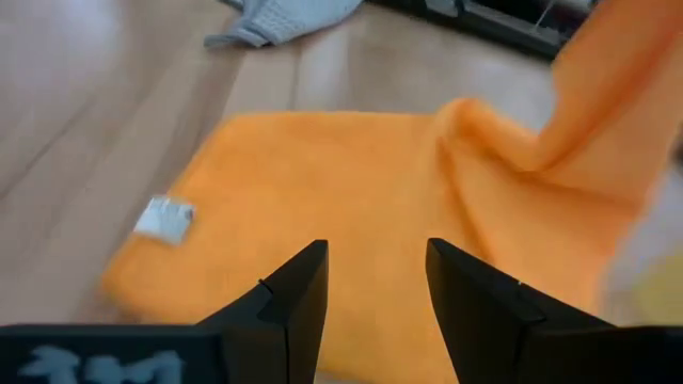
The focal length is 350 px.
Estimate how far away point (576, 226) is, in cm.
23.4
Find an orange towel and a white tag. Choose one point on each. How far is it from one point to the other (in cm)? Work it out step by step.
Orange towel: at (376, 181), depth ≈ 22.1 cm
White tag: at (164, 220), depth ≈ 16.5 cm
Difference in the image plane ≈ 10.8 cm
Depth difference = 22.1 - 16.5 = 5.6 cm
Straight-line distance = √(difference in the image plane² + depth difference²) = √(10.8² + 5.6²) = 12.2 cm
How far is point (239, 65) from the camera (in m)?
0.28
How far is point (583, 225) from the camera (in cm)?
23.5
